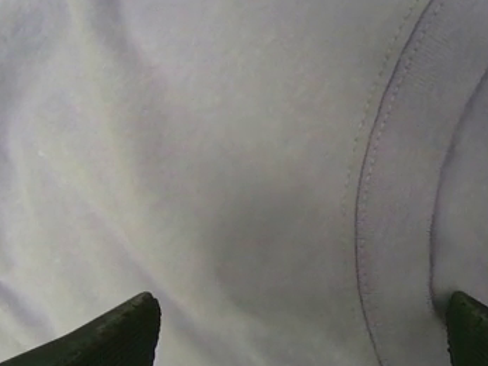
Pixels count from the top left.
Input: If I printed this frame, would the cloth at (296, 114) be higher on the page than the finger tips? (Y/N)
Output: Y
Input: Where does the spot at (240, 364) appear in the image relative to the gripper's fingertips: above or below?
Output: below
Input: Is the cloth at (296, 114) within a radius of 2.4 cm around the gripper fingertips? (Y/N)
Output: N
